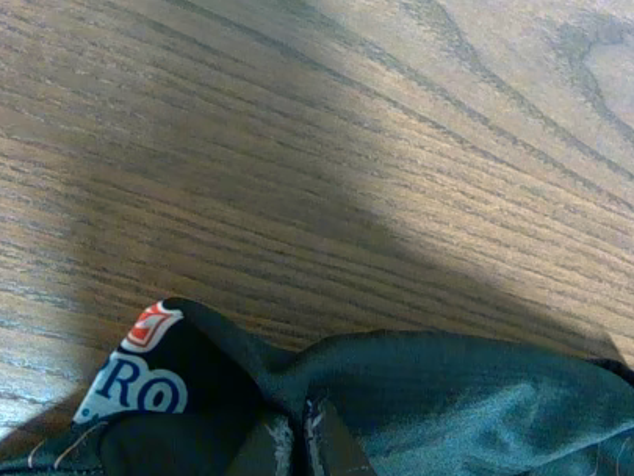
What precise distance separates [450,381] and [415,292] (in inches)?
1.35

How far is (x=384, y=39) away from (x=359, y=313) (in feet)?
0.340

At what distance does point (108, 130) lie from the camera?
158mm

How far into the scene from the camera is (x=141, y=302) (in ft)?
0.514

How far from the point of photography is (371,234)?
0.186m

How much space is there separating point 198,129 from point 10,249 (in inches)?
2.68

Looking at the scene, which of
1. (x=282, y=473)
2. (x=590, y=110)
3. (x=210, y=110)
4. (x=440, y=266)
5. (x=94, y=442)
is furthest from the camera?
(x=590, y=110)

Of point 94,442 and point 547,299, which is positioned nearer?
point 94,442

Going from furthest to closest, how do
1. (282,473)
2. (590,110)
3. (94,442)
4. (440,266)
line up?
(590,110), (440,266), (94,442), (282,473)

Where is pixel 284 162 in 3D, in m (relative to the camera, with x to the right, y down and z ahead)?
(-0.012, -0.026, 0.177)

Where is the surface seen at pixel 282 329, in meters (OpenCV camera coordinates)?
(-0.012, 0.031, 0.171)

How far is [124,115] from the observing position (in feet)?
0.525

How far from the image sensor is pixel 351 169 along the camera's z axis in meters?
0.186

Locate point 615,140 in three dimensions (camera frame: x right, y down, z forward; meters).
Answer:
(0.134, -0.044, 0.232)

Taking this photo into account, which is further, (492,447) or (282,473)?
(492,447)

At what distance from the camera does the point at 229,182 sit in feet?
0.556

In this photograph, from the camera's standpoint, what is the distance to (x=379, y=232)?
0.616ft

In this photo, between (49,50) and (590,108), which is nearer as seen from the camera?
(49,50)

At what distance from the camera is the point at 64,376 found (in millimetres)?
147

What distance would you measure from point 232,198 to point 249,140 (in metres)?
0.021

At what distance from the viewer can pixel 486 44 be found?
0.211m

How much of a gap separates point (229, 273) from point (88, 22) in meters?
0.091

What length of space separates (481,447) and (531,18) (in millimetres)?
177
